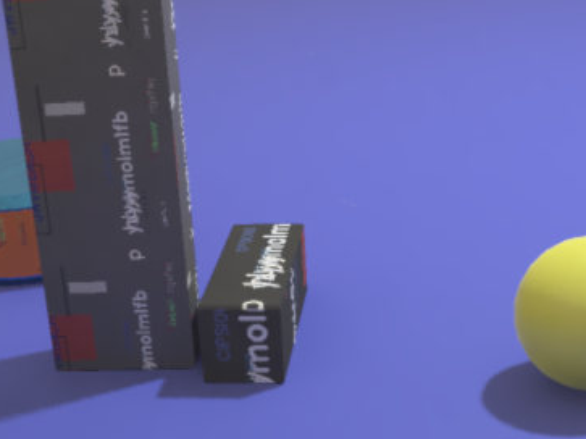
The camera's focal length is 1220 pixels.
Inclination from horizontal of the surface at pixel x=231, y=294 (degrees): 0
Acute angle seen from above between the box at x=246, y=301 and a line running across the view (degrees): 84
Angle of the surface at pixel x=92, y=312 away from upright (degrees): 0
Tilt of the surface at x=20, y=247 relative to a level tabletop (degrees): 90
